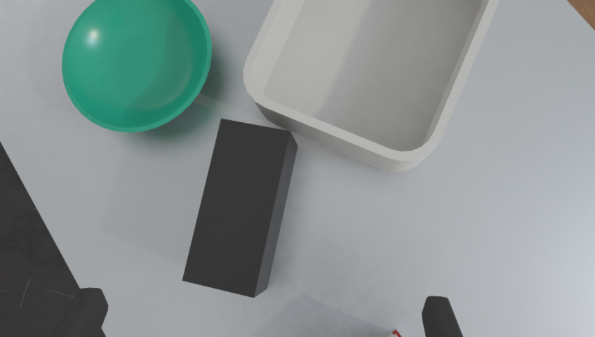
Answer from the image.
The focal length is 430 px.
sensor-to-surface at (49, 57) distance: 30.9 cm
depth to the surface at (168, 335): 27.0 cm
the surface at (529, 10) observed depth: 27.6 cm
camera range gap the surface at (61, 281) over the block at pixel (241, 208): 4.7 cm
the tray at pixel (366, 72)/the surface at (254, 280) closer to camera: the surface at (254, 280)
range the surface at (61, 281) to the bowl at pixel (136, 62): 15.4 cm
the bowl at pixel (136, 62) range from camera: 29.6 cm
lens-to-surface at (295, 68) distance: 28.4 cm
